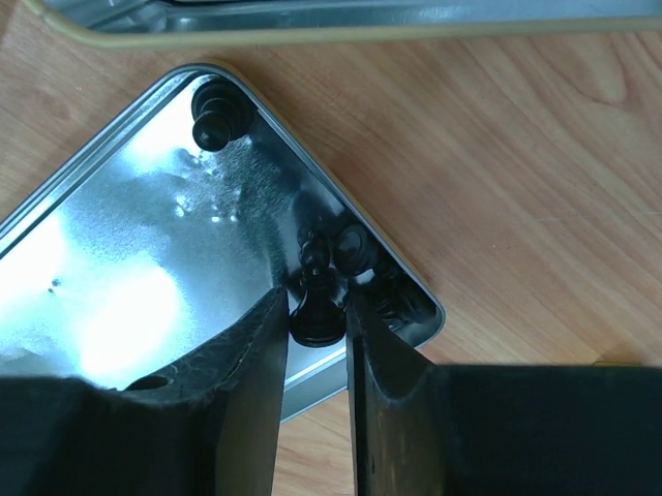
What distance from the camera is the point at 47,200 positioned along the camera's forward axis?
0.425 feet

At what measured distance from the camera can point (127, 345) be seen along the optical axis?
0.167m

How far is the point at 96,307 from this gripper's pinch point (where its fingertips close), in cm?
7.7

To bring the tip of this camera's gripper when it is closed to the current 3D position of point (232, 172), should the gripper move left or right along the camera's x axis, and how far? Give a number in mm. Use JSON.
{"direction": "left", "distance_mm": 23}

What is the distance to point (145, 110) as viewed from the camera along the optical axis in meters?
0.115

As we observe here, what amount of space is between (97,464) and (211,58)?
0.328 feet

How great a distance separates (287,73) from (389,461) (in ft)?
0.309

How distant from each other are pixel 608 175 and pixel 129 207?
14.7 cm

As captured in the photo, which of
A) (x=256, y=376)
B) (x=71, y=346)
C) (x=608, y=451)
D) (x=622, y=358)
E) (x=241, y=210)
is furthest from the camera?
(x=622, y=358)

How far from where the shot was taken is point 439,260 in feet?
0.502

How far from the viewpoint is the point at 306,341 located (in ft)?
0.468

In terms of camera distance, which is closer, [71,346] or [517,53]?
[517,53]

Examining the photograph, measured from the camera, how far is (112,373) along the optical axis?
176 mm

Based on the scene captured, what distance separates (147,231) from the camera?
0.138 m

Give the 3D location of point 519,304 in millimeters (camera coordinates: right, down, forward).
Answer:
(72, 21, 168)

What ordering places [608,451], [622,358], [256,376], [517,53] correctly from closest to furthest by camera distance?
[608,451], [256,376], [517,53], [622,358]

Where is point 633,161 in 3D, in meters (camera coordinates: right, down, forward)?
(0.093, -0.027, 0.135)

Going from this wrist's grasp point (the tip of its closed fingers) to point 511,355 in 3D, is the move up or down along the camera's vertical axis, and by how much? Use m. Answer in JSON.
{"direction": "down", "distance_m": 0.028}

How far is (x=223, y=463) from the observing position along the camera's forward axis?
62mm

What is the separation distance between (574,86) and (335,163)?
0.069 meters

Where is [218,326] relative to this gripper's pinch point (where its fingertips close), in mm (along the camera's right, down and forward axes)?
(-36, 12, 15)

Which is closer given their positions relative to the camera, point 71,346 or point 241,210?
point 241,210

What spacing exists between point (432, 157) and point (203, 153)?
0.216 ft

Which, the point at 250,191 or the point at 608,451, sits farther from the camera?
the point at 250,191

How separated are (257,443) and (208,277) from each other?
7.5 cm

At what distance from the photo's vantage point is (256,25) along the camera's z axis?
10.7 centimetres

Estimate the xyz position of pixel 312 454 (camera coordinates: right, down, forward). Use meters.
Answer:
(-0.009, 0.103, 0.221)
